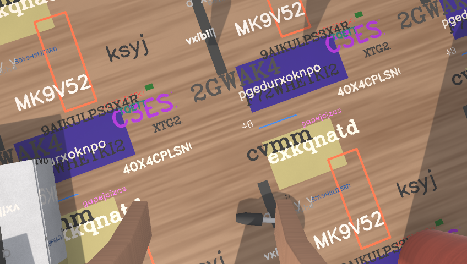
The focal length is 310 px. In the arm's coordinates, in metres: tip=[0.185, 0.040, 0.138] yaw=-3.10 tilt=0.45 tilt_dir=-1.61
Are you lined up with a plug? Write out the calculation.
Plug: pixel (253, 219)
Spot straight below the gripper: (215, 193)
Offset right in the picture ~ 0.029 m
Offset up in the picture ~ -0.018 m
Picture right, in the arm's axes = (cos(yaw), sin(yaw)) = (cos(-3.10), sin(-3.10)) = (-0.999, -0.042)
Picture up, in the arm's axes = (-sin(yaw), cos(yaw)) = (0.042, -0.999)
Move = offset right * picture right + offset up * picture up = 0.029 * (-0.999, -0.042) + (-0.018) * (0.042, -0.999) = (-0.030, 0.017) m
Goal = tip + move = (0.185, 0.040) + (-0.030, 0.017) = (0.155, 0.057) m
Length of the move = sqrt((-0.030)**2 + 0.017**2) = 0.034 m
Lined up (within 0.02 m)? 0.034 >= 0.02, so no
